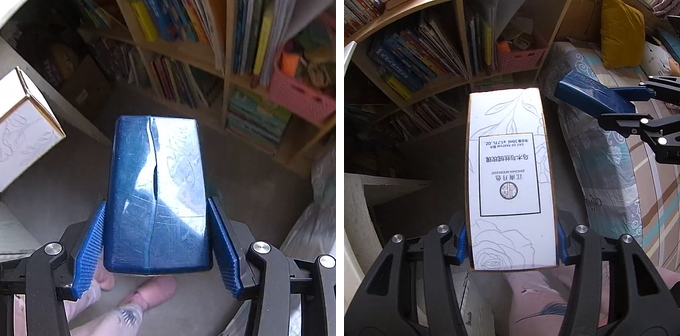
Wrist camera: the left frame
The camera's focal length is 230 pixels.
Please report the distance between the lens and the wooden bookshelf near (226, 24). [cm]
39.5 cm
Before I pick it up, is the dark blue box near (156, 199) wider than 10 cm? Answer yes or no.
No
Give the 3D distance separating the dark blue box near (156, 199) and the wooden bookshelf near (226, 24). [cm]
40.8 cm
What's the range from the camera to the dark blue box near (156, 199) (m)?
0.112 m
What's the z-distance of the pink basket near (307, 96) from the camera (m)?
0.414 m
